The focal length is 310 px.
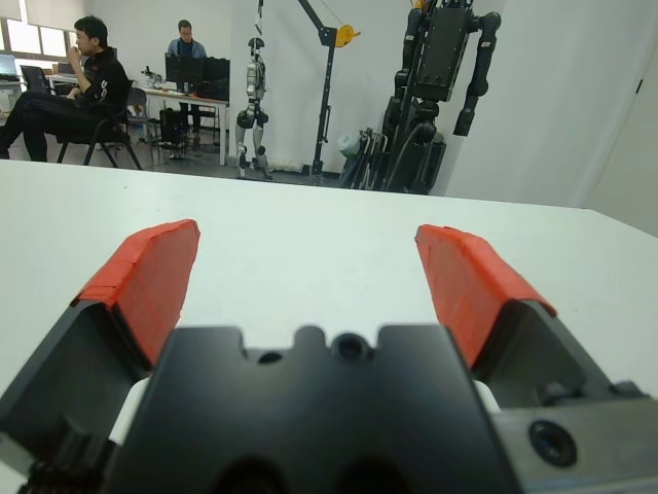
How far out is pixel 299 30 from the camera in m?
3.330

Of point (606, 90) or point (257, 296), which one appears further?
point (606, 90)

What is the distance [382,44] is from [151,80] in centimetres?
282.8

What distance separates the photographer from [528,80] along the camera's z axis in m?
2.781

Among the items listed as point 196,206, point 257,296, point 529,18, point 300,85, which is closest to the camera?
point 257,296

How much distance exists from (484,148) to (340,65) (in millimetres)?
1856

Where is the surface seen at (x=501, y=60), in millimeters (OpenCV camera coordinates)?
(1707, -1762, 2726)

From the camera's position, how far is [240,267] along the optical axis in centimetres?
32.2

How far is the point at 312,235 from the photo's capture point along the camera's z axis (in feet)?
1.366

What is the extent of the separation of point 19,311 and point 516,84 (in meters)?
3.711

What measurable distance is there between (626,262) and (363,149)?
359.4 centimetres

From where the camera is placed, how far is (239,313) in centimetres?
25.8

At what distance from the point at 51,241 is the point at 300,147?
3843 mm

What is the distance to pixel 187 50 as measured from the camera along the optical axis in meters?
3.678

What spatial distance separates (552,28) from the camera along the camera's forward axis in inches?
101.75

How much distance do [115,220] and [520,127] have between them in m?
3.657

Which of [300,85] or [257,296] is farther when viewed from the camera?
[300,85]

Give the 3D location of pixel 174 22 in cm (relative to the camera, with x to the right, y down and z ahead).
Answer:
(-160.9, -280.9, 365.0)

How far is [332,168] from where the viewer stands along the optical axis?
412.0cm

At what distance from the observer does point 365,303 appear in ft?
0.972

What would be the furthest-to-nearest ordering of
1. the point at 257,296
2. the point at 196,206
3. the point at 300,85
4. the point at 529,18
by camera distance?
the point at 300,85, the point at 529,18, the point at 196,206, the point at 257,296

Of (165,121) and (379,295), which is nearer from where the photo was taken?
(379,295)

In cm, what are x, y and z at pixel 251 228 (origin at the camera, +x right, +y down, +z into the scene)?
(-7.6, -3.9, 40.8)
